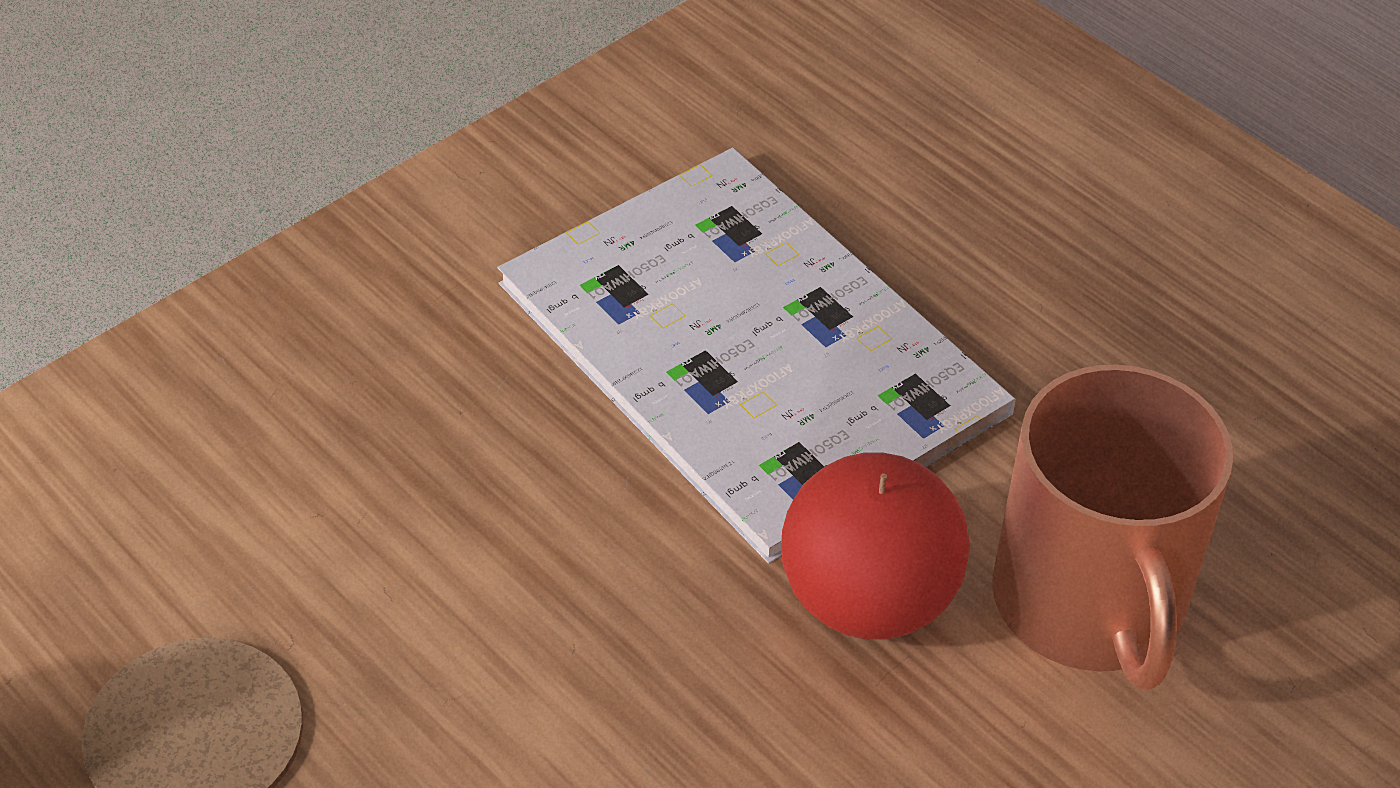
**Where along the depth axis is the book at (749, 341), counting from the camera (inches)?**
40.1 inches.

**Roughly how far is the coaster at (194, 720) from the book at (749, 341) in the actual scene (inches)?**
12.2 inches.

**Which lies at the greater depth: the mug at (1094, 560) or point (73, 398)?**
Point (73, 398).

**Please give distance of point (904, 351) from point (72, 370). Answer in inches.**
15.3 inches.

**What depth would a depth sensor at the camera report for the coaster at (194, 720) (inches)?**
34.9 inches.

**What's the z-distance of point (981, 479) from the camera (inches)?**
38.6 inches.

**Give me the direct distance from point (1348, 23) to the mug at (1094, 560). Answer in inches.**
13.7 inches.

